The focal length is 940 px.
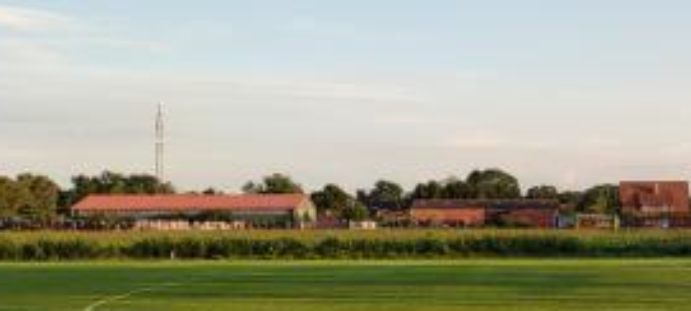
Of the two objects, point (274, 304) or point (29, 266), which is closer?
point (274, 304)

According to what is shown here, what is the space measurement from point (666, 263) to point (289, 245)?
19.9 m

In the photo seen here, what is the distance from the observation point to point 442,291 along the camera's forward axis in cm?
2251

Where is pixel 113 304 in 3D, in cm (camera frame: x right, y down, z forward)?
(-480, 316, 2045)

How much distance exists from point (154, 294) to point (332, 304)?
5723 millimetres

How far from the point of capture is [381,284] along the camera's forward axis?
25724mm

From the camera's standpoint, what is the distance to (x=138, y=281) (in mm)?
28723

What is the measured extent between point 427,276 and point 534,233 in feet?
81.4

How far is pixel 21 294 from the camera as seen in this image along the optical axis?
2366 centimetres

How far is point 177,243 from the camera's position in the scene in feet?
161

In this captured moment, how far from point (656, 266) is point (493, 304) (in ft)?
56.4

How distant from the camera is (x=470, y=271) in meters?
31.8

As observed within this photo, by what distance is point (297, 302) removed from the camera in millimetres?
20305

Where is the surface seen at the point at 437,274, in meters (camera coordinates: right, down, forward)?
(3.01, 3.89, 30.53)

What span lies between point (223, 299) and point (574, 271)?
1403 centimetres

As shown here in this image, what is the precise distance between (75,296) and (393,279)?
9.36 m

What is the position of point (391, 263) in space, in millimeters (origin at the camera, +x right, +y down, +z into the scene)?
(1970, 4625, 39900)

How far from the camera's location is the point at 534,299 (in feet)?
65.3

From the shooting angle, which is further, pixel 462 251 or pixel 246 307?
pixel 462 251

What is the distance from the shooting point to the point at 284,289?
2426 centimetres
